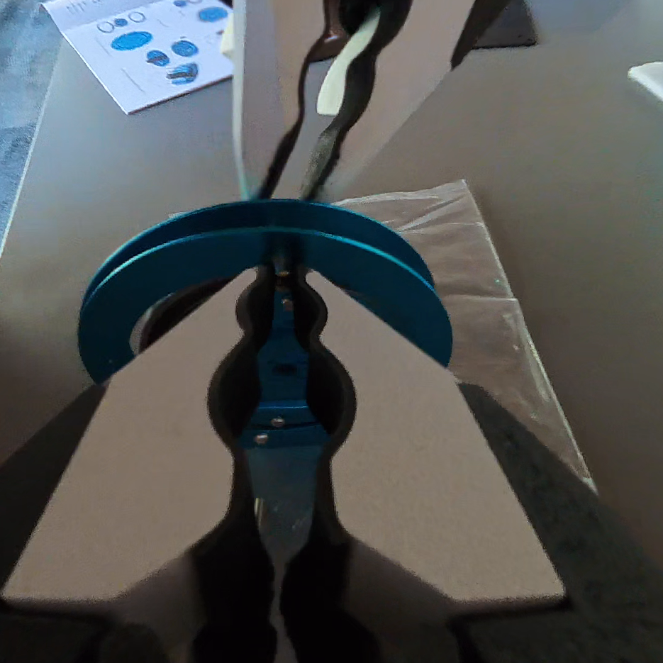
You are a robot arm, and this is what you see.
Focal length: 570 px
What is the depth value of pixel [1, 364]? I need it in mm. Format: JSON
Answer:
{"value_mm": 273}
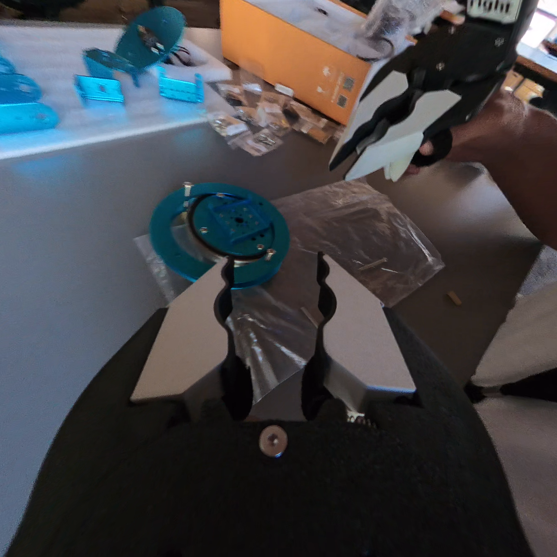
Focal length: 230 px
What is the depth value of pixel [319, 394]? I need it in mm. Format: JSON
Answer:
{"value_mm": 178}
